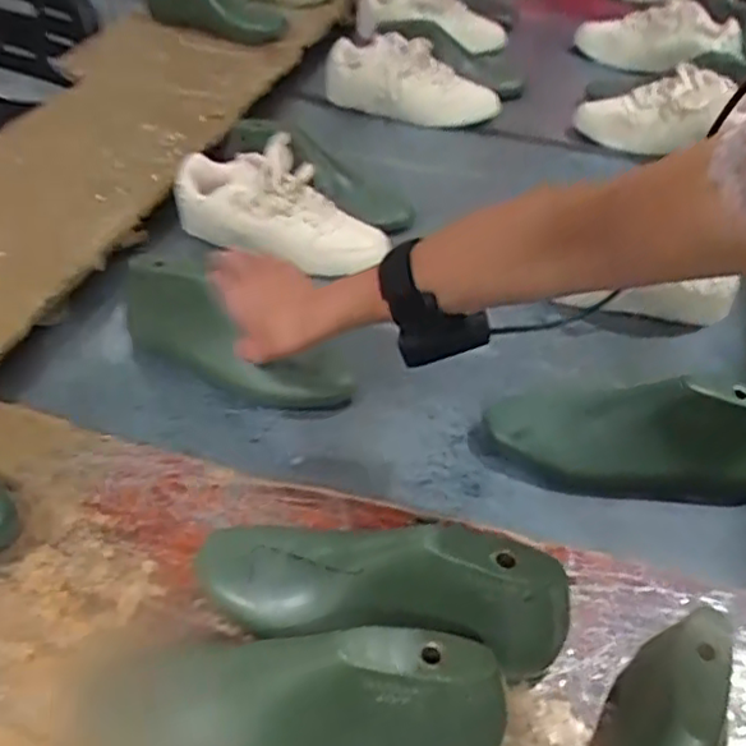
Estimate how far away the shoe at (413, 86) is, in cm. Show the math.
Opposite edges: (325, 60), (500, 101)
Actual span across the view ≈ 28.6 cm
Span in pixels = √((500 − 325)² + (101 − 60)²) = 180 px
Focal length ≈ 770 px
Distance from the camera = focal length × actual span / span in pixels = 770 × 28.6 / 180 = 122.3 cm
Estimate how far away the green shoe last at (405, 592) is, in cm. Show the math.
Opposite edges: (198, 552), (570, 620)
Actual span across the view ≈ 24.7 cm
Span in pixels = √((570 − 198)² + (620 − 552)²) = 378 px
Distance from the camera = focal length × actual span / span in pixels = 770 × 24.7 / 378 = 50.3 cm
